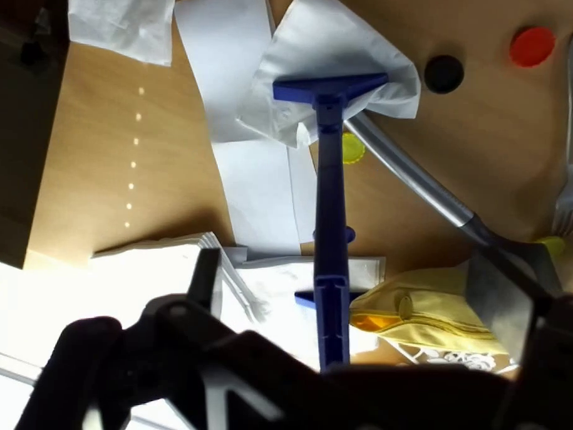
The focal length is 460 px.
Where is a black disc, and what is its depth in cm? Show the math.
Position in the image: (443, 74)
Edge pixels: (423, 74), (463, 74)
Size in pixels = 463 - 423 = 40 px
Actual size ≈ 3.2 cm
Depth = focal length * actual size / size in pixels = 460 * 3.2 / 40 = 36.8 cm
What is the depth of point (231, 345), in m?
0.095
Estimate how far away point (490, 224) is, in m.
0.480
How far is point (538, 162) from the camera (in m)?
0.430
